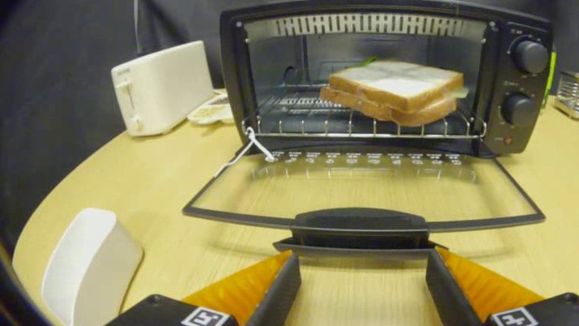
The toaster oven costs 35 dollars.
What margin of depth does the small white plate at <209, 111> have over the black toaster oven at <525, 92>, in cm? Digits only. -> 29.9
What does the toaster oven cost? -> 35 dollars
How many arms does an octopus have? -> Eight arms
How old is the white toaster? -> The photo can't show how old the toaster is.
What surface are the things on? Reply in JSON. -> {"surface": "light wood-look table"}
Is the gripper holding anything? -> No, its fingers are apart with nothing held between them.
